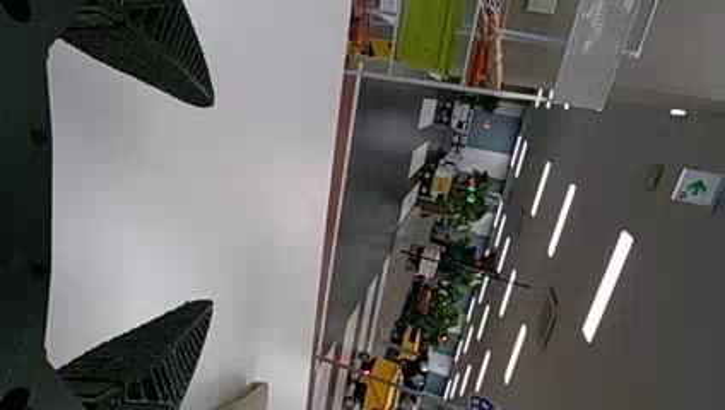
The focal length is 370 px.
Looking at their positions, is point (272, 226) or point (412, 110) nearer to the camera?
point (272, 226)

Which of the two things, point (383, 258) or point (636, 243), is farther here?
point (383, 258)

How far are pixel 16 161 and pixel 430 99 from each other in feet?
22.804

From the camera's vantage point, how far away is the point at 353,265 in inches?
169.70

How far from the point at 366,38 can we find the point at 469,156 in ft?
26.043

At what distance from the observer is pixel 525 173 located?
28.782 ft

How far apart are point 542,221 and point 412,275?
3354 mm

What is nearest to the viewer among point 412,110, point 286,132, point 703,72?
point 286,132

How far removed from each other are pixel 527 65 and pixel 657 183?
8.169 ft

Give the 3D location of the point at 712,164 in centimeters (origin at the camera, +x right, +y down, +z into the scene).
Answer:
(256.4, -28.4, 269.1)

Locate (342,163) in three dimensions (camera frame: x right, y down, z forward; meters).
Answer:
(-0.174, -0.353, 3.249)

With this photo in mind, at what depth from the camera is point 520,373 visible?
6.089m

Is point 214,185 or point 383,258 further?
point 383,258

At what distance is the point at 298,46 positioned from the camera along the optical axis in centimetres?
41.1

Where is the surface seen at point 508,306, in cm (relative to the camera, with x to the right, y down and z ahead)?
(315.4, 223.5, 797.4)

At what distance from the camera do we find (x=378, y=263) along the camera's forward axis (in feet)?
18.824

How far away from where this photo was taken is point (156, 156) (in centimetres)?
25.9

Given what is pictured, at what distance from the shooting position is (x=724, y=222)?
2449 millimetres

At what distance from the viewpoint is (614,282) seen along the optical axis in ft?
11.933

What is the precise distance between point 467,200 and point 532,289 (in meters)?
2.729

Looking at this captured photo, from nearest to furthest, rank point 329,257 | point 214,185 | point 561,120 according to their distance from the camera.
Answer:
point 214,185
point 329,257
point 561,120

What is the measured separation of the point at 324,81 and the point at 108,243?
34.0 cm

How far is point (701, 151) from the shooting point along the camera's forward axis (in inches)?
112.17
